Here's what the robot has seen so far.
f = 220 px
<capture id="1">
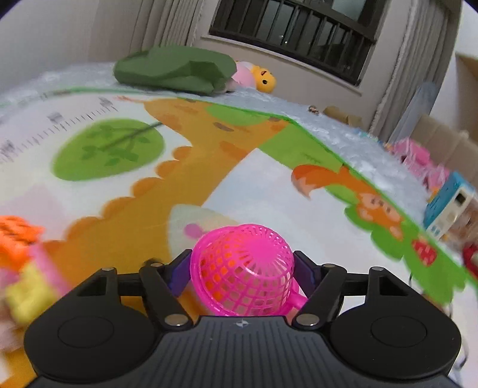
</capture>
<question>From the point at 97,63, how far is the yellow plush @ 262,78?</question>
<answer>104.1 centimeters</answer>
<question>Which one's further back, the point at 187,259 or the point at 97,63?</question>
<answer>the point at 97,63</answer>
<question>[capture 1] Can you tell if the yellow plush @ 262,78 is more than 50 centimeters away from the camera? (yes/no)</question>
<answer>yes</answer>
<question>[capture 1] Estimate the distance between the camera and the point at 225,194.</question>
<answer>24.3 centimeters</answer>
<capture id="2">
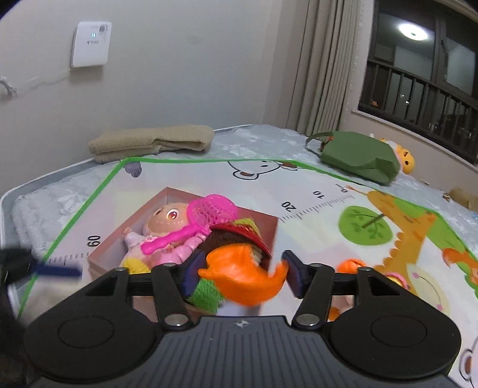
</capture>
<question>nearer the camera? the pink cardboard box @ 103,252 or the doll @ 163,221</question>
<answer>the pink cardboard box</answer>
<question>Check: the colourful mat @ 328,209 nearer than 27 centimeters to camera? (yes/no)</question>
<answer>no</answer>
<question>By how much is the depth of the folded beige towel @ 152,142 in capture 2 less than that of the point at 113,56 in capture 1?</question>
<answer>53.8 centimeters</answer>
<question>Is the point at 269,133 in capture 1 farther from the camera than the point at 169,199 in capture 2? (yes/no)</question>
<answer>yes</answer>
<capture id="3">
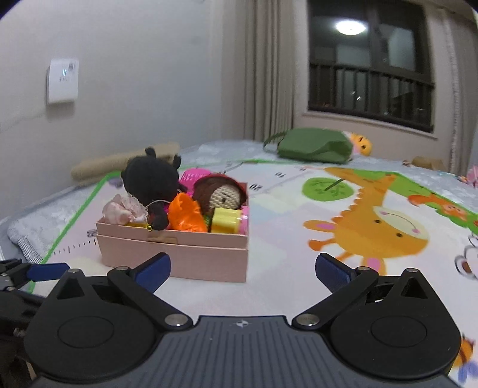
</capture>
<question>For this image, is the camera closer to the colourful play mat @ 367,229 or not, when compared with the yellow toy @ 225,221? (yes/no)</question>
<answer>no</answer>
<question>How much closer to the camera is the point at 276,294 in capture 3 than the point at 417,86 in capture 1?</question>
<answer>109.4 centimeters</answer>
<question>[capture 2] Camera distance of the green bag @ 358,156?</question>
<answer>79.3 centimeters</answer>
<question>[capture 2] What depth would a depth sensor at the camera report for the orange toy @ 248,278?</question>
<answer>11.8 centimeters</answer>
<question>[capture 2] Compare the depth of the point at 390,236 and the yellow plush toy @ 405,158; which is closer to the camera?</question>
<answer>the point at 390,236</answer>
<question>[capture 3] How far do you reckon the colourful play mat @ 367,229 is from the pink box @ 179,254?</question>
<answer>32.8 centimeters</answer>
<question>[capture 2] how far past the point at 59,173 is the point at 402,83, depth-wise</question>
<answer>93.6 centimeters</answer>
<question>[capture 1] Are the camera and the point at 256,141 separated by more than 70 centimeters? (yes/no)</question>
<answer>no</answer>
